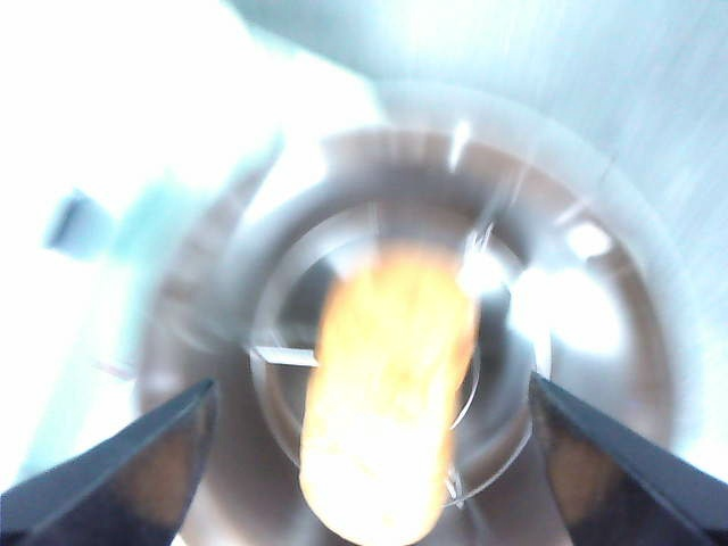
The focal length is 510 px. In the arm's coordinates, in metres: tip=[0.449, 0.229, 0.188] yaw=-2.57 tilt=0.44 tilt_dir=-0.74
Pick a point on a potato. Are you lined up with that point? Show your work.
Potato: pixel (398, 329)
Where the gripper would land: (386, 377)
Gap right in the picture ≈ 0.003 m
Gap up in the picture ≈ 0.014 m
Picture right, in the arm's axes = (cos(yaw), sin(yaw)) = (cos(-2.57), sin(-2.57)) = (-0.841, -0.541)
Picture up, in the arm's axes = (-sin(yaw), cos(yaw)) = (0.541, -0.841)
Move = gap right · picture right + gap up · picture up = 0.003 · (-0.841, -0.541) + 0.014 · (0.541, -0.841) = (0.005, -0.013) m
Target = tip + move = (0.449, 0.229) + (0.005, -0.013) = (0.454, 0.216) m
Length of the move = √(0.005² + (-0.013)²) = 0.014 m
Lined up (within 0.02 m)? 0.014 < 0.02, so yes
